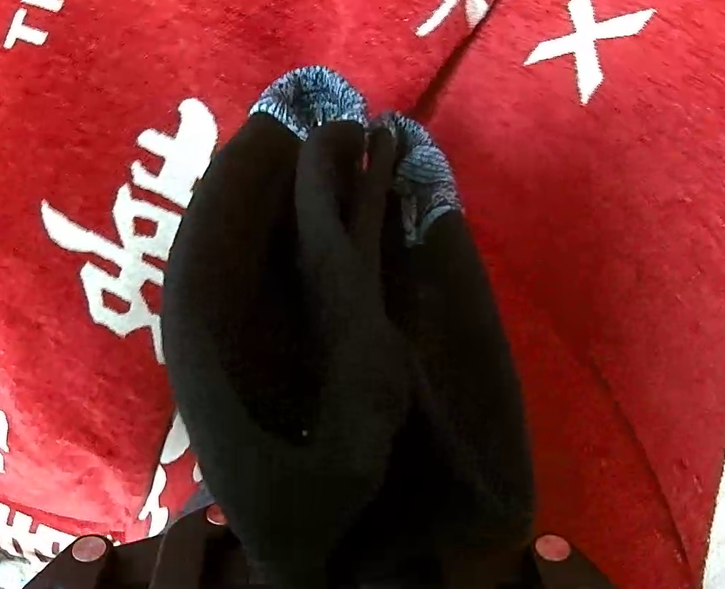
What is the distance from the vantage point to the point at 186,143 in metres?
0.25

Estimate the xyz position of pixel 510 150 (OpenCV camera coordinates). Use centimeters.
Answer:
(8.0, -7.7, 21.8)

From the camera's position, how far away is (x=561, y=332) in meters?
0.19

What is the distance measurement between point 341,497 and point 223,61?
0.25m

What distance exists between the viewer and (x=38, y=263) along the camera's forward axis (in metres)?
0.27

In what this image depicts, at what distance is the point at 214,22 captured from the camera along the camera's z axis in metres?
0.21

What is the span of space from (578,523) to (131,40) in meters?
0.35

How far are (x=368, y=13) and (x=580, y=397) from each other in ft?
0.71

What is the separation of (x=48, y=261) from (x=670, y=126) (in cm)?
38.4

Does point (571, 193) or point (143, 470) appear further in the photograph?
point (143, 470)

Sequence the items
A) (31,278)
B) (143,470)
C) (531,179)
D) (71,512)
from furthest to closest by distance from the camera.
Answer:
(71,512) > (143,470) > (31,278) > (531,179)

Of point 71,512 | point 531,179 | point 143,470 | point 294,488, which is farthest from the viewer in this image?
point 71,512

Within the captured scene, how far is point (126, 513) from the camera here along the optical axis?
1.634 feet

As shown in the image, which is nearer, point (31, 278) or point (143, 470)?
point (31, 278)

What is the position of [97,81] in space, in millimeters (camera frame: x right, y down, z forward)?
(-166, -142, 222)

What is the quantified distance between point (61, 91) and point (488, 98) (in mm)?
271

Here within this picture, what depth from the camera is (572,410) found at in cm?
17.6

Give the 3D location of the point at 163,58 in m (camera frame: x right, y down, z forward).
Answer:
(-0.117, -0.147, 0.223)

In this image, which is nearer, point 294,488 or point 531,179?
point 294,488

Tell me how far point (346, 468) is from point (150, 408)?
0.34 meters

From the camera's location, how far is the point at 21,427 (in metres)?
0.36

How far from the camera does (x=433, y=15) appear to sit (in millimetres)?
199

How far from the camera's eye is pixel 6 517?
1.830 feet
